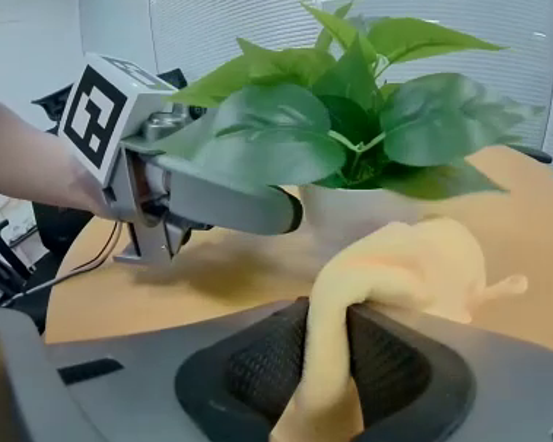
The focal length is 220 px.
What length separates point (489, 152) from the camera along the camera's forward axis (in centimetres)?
35.7

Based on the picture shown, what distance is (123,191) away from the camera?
147 millimetres

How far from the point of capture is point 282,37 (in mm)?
814

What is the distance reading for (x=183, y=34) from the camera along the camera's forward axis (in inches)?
38.90

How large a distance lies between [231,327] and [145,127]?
13.9cm

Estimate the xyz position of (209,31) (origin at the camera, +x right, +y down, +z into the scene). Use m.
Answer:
(-0.408, -0.968, 0.924)

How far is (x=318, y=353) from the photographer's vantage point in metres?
0.10

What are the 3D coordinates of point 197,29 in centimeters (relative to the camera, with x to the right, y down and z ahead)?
(-48.5, -100.0, 94.3)

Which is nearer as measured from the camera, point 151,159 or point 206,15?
point 151,159

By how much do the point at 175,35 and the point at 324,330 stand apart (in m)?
1.56

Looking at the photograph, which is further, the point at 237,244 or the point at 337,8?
the point at 337,8

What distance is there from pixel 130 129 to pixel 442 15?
110.9 centimetres

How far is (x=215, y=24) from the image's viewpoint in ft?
2.92

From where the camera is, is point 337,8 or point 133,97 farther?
point 337,8

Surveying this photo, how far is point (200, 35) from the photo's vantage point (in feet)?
3.14

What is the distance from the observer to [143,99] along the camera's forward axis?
0.13 metres

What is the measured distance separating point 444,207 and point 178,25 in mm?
1537

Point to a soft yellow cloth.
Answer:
(412, 261)
